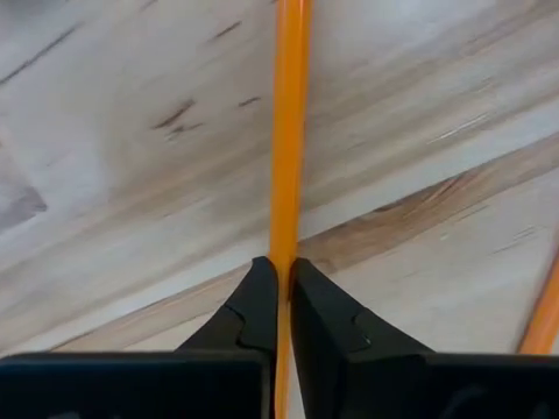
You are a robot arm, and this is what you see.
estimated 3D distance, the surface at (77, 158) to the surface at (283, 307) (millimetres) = 74
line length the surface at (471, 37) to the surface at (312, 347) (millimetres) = 89
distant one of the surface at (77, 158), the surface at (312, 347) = surface at (77, 158)
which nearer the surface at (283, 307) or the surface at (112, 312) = surface at (283, 307)
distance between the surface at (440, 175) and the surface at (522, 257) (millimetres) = 41
